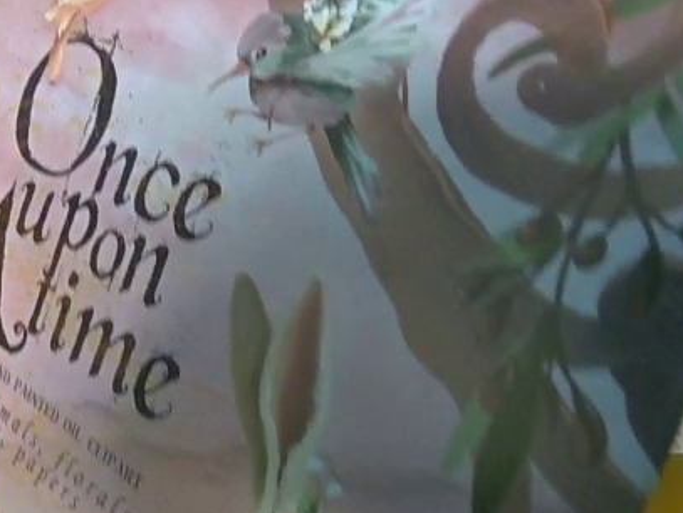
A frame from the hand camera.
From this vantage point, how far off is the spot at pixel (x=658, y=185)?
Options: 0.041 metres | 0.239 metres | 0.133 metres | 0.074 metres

0.074 metres

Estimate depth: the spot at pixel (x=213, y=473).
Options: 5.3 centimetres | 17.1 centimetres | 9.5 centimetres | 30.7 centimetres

9.5 centimetres

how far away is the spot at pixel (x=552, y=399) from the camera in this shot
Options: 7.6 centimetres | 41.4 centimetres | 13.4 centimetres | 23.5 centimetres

7.6 centimetres

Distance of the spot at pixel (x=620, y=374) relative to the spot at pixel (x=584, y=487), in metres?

0.013 metres

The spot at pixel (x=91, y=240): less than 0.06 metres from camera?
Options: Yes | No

No

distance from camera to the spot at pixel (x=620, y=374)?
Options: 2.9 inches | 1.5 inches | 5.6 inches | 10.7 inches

2.9 inches

